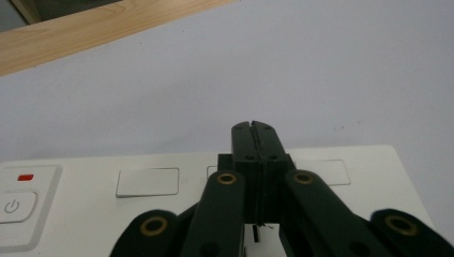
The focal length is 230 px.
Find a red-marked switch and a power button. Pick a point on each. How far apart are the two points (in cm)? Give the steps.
Red-marked switch: pixel (26, 177), depth ≈ 11.2 cm
Power button: pixel (17, 202), depth ≈ 10.6 cm
Offset in the image plane ≈ 1.1 cm
Depth offset = 11.2 - 10.6 = 0.6 cm
Distance = √(offset in the image plane² + depth offset²) = √(1.1² + 0.6²) = 1.3 cm
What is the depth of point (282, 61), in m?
0.20
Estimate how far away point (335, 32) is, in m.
0.23
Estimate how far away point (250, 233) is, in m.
0.09
